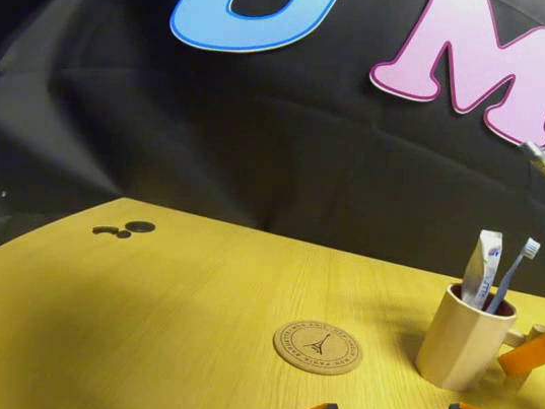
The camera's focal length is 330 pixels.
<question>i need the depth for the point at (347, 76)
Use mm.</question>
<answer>~479 mm</answer>
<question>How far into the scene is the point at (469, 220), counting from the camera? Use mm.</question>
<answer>~515 mm</answer>
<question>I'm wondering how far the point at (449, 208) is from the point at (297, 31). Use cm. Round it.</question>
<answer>~44 cm</answer>
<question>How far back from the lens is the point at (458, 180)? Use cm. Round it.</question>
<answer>~50 cm</answer>
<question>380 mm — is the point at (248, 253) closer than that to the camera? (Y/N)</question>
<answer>N</answer>
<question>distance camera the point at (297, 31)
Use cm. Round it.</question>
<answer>~47 cm</answer>
